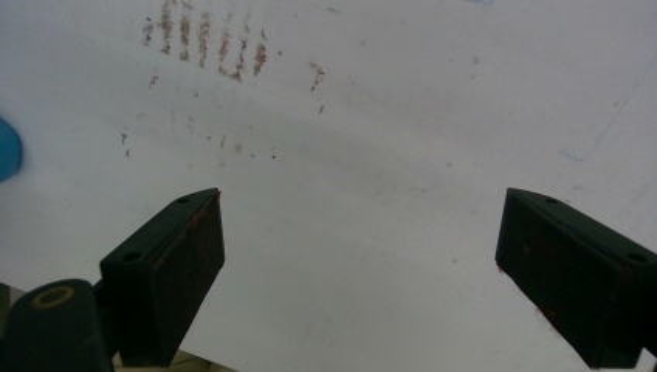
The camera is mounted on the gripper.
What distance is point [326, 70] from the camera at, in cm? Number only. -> 19.9
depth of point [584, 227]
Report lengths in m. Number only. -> 0.073
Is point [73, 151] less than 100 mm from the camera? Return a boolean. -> False
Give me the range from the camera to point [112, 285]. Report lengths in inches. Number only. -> 2.5
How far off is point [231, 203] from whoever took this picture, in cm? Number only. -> 23.9
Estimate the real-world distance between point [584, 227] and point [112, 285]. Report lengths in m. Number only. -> 0.098
